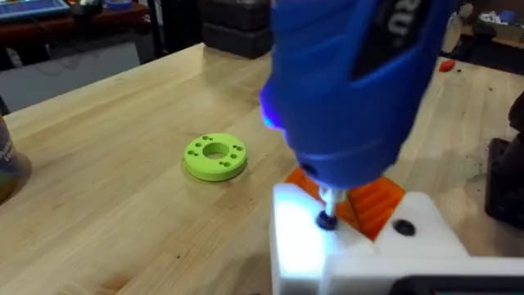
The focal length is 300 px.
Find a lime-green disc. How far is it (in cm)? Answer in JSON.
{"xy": [215, 156], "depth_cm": 44.0}
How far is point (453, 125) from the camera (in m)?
0.551
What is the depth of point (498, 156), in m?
0.458
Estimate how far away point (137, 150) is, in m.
0.447
